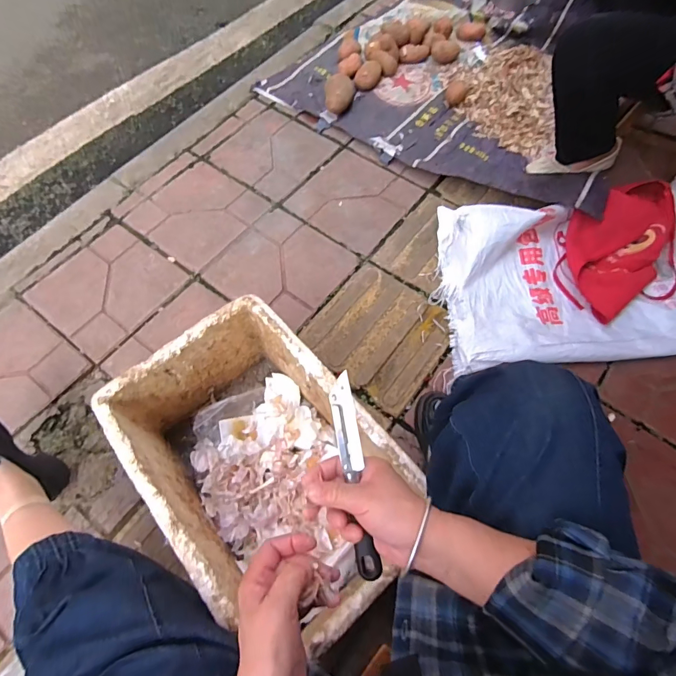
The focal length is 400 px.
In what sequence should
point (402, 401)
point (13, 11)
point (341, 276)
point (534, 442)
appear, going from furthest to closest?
point (13, 11)
point (341, 276)
point (402, 401)
point (534, 442)

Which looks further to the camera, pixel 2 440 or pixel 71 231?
pixel 71 231

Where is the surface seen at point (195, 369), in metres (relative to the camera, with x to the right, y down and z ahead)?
(-0.258, 0.057, 0.718)

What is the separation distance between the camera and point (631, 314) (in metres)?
0.939

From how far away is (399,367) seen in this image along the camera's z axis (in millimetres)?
893

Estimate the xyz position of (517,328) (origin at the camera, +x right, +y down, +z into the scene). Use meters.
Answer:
(0.403, -0.022, 0.894)

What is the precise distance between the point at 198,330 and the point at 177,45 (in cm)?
146.3

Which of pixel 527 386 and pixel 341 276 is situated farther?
pixel 341 276

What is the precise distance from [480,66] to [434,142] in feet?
1.338

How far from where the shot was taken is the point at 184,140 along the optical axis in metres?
1.212

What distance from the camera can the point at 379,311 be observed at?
954 mm

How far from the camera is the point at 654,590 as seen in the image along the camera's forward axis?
0.274 meters

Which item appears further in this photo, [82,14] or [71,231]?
[82,14]

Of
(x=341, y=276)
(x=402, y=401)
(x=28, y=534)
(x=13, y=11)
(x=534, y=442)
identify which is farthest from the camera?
(x=13, y=11)

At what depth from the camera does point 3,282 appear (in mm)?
989

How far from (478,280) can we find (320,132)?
68.6 centimetres

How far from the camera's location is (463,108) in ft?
4.163

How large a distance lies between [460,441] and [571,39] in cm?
96.1

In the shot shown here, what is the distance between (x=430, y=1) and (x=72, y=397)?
1822 millimetres

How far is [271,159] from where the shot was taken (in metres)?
1.175

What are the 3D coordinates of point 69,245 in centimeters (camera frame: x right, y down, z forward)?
(-70.2, -24.3, 104.0)

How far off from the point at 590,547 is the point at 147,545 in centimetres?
75.8

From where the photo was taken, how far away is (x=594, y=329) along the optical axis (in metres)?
0.919
